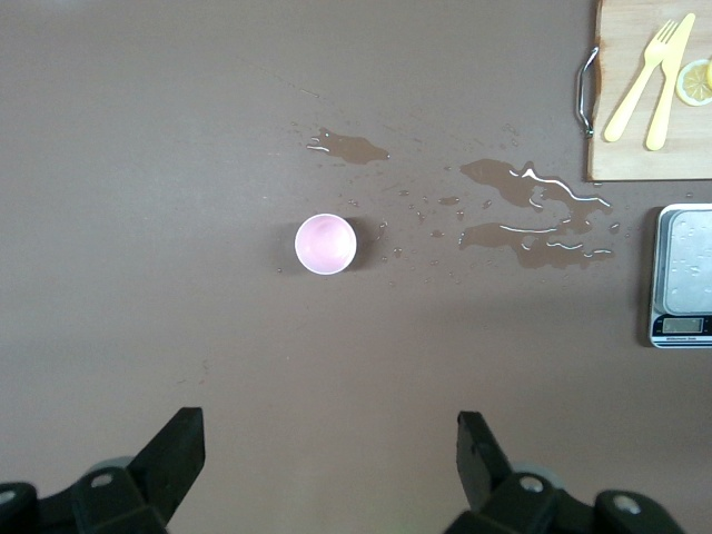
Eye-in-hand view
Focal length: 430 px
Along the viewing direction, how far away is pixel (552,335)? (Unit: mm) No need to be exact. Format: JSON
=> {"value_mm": 631}
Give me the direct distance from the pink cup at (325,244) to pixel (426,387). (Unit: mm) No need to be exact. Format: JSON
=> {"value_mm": 266}
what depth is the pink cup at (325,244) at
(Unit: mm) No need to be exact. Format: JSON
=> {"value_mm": 583}
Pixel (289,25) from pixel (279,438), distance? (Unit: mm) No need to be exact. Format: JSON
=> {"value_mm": 601}
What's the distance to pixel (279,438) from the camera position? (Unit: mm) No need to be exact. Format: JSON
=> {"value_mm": 667}
